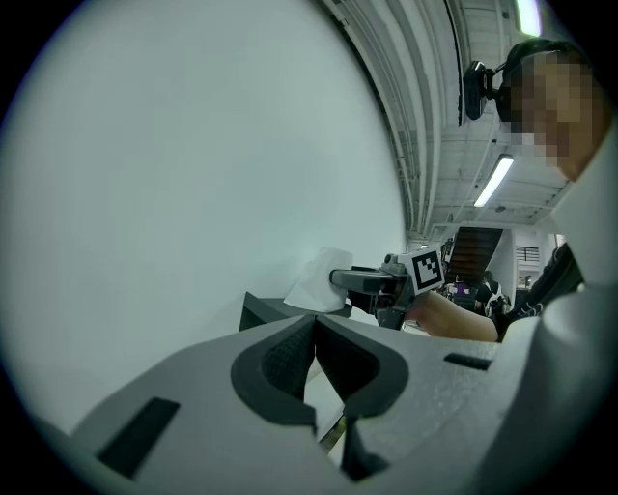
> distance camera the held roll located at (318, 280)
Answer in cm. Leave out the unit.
22.6
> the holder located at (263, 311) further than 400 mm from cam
no
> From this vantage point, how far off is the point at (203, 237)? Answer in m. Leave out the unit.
0.143
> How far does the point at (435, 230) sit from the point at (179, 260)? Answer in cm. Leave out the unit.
476.6
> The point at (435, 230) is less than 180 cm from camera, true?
no
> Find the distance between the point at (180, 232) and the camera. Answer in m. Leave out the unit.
0.123
